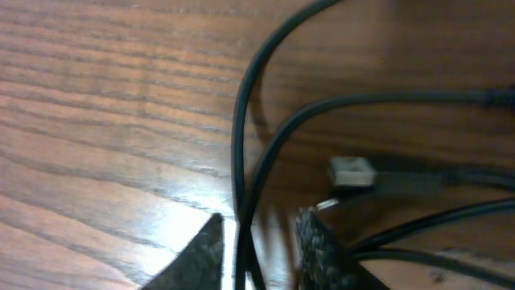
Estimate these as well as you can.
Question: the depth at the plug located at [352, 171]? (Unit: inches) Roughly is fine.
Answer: About 4 inches

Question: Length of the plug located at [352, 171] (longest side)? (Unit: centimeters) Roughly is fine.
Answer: About 4 centimeters

